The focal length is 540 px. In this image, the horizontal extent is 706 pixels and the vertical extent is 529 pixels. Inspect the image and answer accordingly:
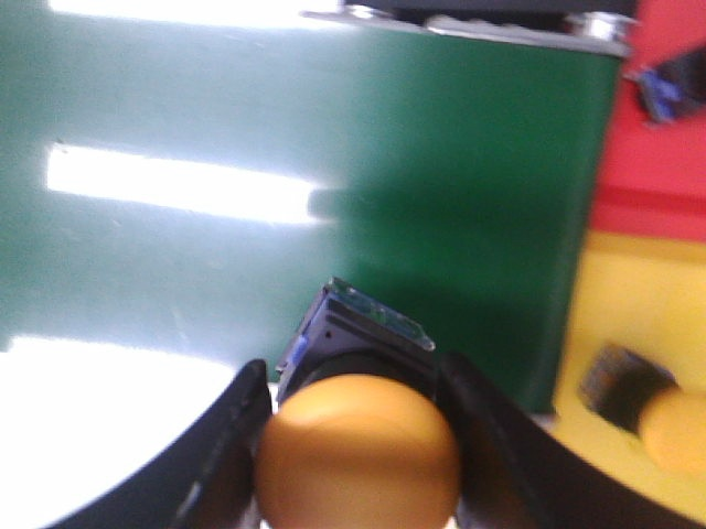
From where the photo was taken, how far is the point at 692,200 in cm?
27.3

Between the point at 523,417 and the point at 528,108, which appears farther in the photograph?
the point at 528,108

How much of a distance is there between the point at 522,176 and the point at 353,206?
2.65 inches

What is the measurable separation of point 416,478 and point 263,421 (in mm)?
28

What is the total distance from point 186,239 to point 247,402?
0.139 meters

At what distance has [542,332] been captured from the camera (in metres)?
0.221

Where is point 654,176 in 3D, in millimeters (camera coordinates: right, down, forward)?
(155, -38, 279)

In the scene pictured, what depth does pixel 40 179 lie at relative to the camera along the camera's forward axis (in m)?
0.218

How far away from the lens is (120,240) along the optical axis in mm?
220

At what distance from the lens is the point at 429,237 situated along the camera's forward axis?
0.713 feet

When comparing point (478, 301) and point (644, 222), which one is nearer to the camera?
point (478, 301)

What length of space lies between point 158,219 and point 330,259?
0.232ft

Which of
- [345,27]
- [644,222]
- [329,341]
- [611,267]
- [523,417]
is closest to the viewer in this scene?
[523,417]

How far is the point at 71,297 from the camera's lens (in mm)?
222

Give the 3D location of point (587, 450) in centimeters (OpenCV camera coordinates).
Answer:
(12.8, 10.7, 29.4)

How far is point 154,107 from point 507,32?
0.140 metres

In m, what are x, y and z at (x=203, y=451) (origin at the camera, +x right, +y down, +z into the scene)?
(-0.021, 0.029, 0.079)

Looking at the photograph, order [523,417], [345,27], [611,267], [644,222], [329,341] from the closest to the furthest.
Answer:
[523,417], [329,341], [345,27], [644,222], [611,267]

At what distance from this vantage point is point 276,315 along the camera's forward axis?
0.221m

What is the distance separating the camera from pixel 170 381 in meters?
0.225

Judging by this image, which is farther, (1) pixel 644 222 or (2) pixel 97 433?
(1) pixel 644 222

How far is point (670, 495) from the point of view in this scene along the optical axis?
29.5 centimetres

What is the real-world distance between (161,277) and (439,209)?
11.5cm
